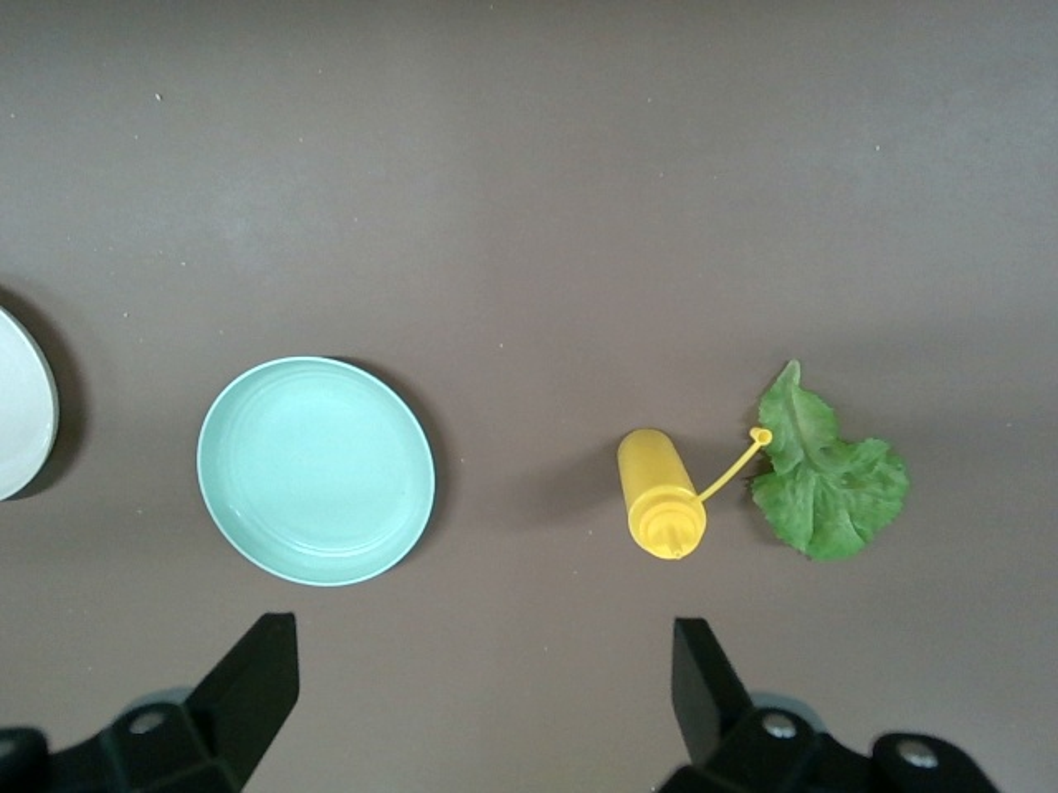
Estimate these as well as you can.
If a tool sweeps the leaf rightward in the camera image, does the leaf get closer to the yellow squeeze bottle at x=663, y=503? No
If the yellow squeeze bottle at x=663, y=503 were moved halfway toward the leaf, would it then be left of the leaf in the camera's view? Yes
